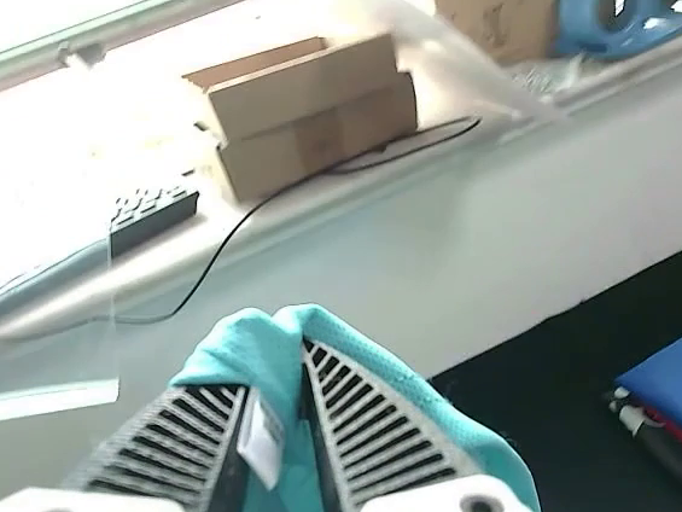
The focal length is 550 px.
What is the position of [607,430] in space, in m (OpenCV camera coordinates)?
(0.293, 0.192, 0.618)

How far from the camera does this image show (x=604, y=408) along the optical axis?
641 millimetres

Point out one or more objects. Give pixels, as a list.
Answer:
- ledge bearing cardboard boxes [302, 104]

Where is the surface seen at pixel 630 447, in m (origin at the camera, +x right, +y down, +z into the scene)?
(0.306, 0.202, 0.594)

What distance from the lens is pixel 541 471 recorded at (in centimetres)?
58.9

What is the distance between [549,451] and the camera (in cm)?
60.8

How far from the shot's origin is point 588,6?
51.4cm

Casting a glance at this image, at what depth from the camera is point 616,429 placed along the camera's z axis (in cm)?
61.6

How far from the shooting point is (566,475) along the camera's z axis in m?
0.578

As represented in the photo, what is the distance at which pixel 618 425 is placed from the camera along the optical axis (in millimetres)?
619

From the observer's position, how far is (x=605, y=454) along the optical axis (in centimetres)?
59.3
